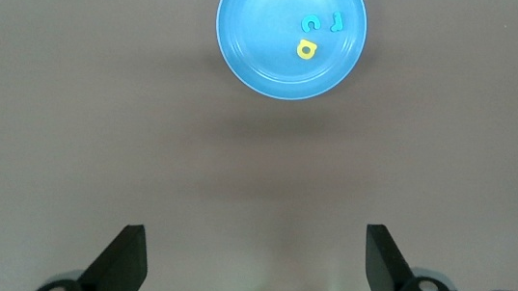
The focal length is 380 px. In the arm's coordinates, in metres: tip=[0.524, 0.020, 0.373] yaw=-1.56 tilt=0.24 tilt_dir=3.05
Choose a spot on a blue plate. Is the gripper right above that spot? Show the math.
Blue plate: pixel (291, 17)
Where the gripper would land: (279, 49)
Error right in the picture ≈ 0.017 m
Error up in the picture ≈ 0.043 m
Picture right, in the arm's axes = (cos(yaw), sin(yaw)) = (cos(-1.56), sin(-1.56)) = (0.011, -1.000)
Picture up, in the arm's axes = (-sin(yaw), cos(yaw)) = (1.000, 0.011)
Move = error right × picture right + error up × picture up = 0.017 × (0.011, -1.000) + 0.043 × (1.000, 0.011) = (0.043, -0.017) m
Target = tip + move = (0.524, 0.020) + (0.043, -0.017) = (0.567, 0.003) m
Distance to move = √(0.043² + (-0.017)²) = 0.046 m
Lined up (within 0.02 m)? 0.046 ≥ 0.02, so no
